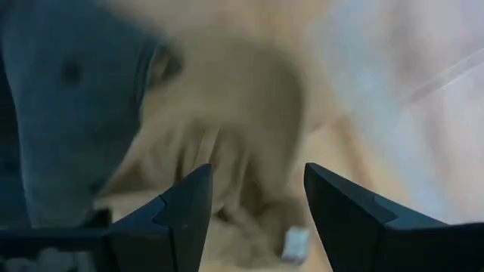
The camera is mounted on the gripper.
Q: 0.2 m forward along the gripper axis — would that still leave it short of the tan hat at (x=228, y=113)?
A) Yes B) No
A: B
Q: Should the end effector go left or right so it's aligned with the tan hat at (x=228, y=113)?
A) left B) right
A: A
